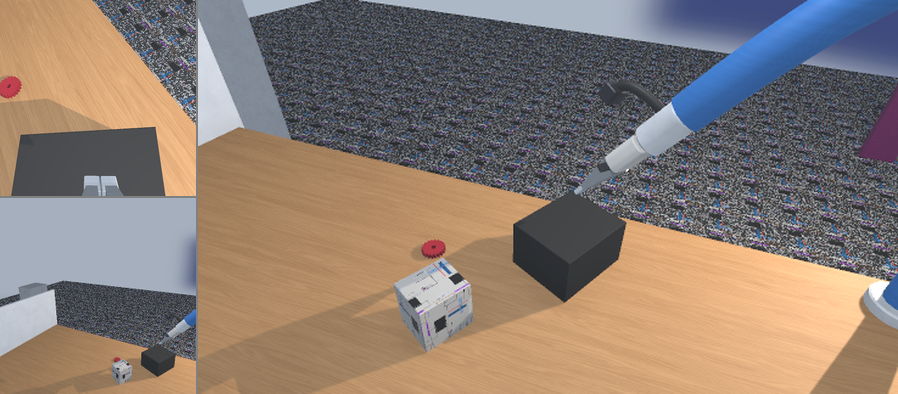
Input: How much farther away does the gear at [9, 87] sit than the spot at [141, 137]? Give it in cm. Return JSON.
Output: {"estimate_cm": 15.2}
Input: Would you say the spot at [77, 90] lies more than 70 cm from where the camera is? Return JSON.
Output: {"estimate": false}
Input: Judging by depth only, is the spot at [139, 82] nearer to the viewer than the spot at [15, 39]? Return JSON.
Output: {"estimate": true}
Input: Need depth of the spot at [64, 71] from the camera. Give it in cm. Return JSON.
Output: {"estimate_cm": 35.6}
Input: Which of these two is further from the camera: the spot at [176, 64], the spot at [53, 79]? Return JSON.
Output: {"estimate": "spot at [176, 64]"}
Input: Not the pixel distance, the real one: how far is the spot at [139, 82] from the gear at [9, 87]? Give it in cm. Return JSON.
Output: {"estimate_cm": 21.8}
